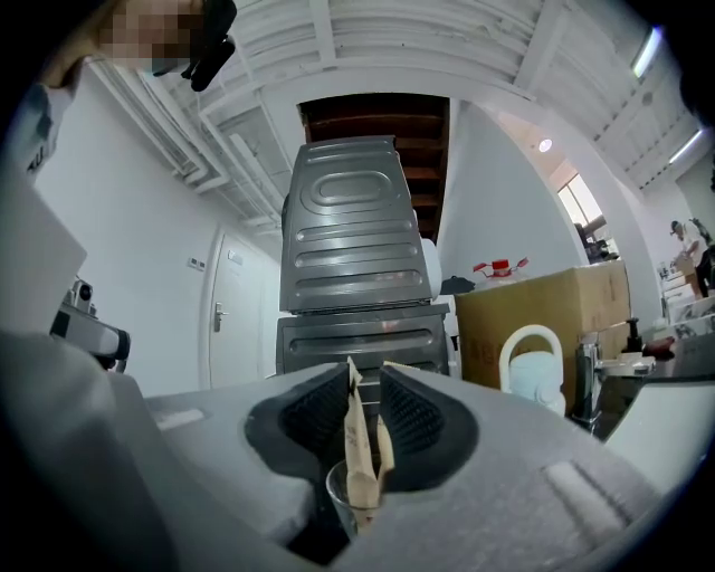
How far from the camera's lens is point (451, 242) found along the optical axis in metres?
1.716

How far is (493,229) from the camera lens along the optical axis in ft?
3.479

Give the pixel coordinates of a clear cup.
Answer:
(334,491)

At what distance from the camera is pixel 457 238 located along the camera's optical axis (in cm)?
159.6

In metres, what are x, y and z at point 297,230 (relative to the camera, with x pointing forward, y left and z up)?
(0.565, 0.227, 0.181)

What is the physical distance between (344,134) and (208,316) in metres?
2.282

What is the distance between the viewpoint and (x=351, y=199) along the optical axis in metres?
0.587

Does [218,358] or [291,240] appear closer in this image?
[291,240]

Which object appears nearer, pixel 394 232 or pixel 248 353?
pixel 394 232

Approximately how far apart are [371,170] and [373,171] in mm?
12

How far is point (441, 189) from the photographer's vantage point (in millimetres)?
1488

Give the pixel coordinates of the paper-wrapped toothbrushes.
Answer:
[354,441]

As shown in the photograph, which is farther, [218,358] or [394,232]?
[218,358]

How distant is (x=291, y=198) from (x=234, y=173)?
1.598 metres

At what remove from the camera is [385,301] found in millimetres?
492

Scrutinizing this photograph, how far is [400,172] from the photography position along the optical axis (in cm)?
61.7

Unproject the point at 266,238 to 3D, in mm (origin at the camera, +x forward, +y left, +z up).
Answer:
(2706, 1682, 765)

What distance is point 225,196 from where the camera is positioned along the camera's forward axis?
65.00 inches

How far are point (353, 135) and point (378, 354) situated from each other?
171.1 cm
